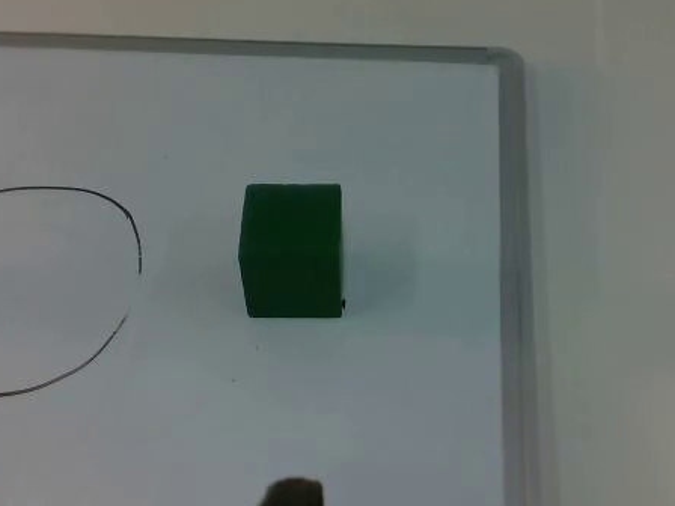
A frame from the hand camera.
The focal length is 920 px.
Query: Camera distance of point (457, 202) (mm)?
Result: approx. 520 millimeters
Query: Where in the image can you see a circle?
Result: (5, 292)
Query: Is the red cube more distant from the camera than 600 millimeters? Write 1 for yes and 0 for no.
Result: can't see any red cube
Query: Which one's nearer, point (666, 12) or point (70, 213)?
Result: point (70, 213)
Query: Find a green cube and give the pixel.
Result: (291, 249)
